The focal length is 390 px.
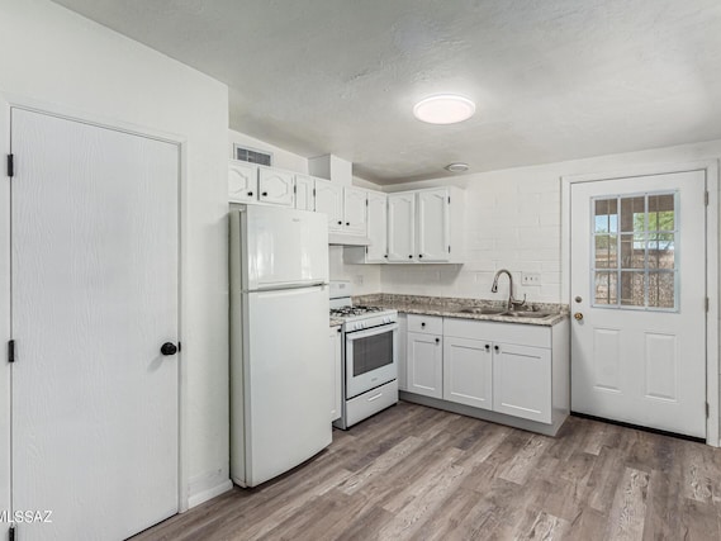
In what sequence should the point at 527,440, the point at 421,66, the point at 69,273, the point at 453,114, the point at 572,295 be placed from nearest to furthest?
the point at 69,273 < the point at 421,66 < the point at 453,114 < the point at 527,440 < the point at 572,295

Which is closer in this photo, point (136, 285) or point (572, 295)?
point (136, 285)

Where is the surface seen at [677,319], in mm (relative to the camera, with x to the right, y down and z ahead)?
(2544, 397, 3233)

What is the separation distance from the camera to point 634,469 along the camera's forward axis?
269cm

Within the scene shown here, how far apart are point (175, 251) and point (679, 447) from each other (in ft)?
12.5

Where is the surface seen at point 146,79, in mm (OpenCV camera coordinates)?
(-1074, -958, 1938)

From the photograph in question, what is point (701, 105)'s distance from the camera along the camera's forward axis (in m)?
2.44

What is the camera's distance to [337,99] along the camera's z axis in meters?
2.42

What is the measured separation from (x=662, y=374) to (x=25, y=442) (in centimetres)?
420

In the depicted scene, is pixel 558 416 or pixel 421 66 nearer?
pixel 421 66

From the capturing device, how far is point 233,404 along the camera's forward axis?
2.37m

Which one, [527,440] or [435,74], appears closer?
[435,74]

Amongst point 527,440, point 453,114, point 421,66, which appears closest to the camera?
point 421,66

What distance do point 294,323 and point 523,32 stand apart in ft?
6.46

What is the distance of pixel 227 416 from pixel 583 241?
330cm

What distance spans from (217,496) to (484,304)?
299 cm

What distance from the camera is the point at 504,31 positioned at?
172cm

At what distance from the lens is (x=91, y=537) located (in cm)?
177

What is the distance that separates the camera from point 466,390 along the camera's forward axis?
11.6 ft

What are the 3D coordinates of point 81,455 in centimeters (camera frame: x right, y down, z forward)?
(-126, 83, 173)

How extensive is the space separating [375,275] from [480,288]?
1.24m

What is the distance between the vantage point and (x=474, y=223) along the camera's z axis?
4215mm

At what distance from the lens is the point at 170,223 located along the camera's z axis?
2049mm
